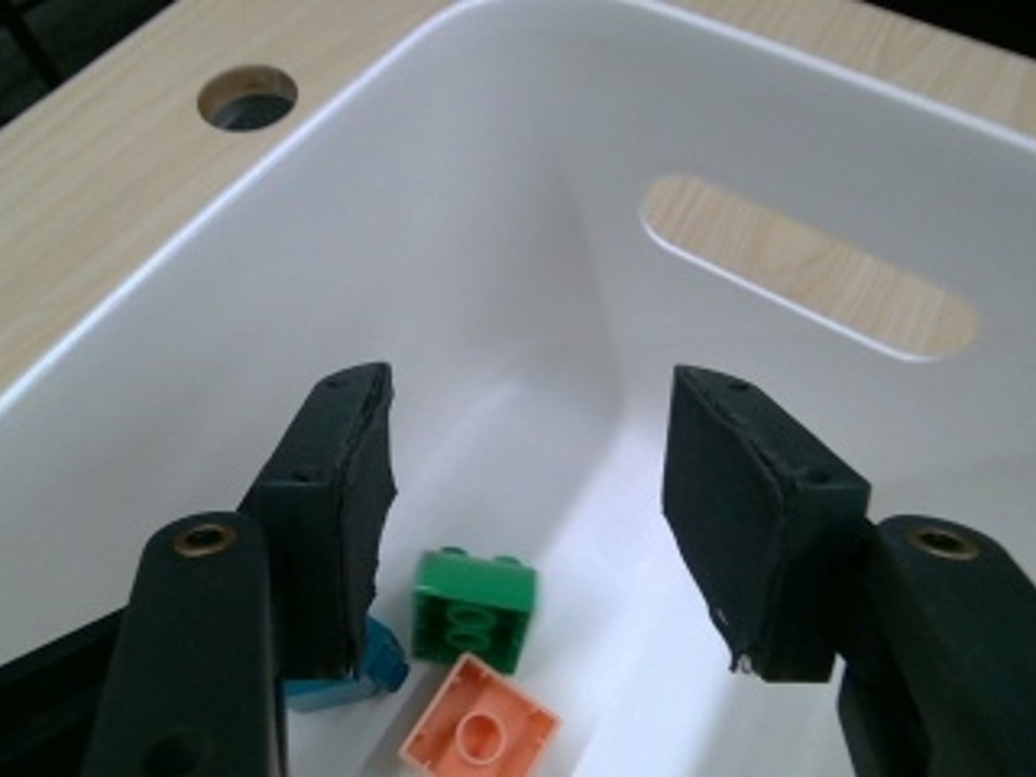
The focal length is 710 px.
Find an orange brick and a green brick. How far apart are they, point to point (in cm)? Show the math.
Orange brick: at (484, 733), depth ≈ 18.9 cm
Green brick: at (477, 600), depth ≈ 18.6 cm
Gap across the image ≈ 3.7 cm
Depth gap = 18.9 - 18.6 = 0.3 cm
Distance = √(gap across the image² + depth gap²) = √(3.7² + 0.3²) = 3.7 cm
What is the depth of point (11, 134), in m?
0.33
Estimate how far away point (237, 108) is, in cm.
35.1
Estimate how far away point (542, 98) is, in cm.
16.6
